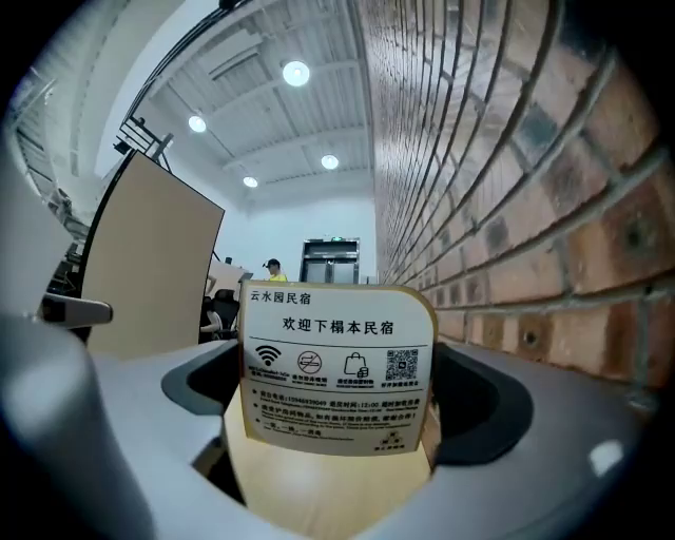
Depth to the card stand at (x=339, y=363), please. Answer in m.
0.074 m
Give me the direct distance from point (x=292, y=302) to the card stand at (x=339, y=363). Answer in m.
0.040 m
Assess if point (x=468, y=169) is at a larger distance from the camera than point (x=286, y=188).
No
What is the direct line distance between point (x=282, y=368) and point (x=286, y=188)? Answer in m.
6.797 m
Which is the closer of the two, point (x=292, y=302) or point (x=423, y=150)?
Point (x=292, y=302)
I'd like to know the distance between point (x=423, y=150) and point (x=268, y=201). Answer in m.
6.539 m
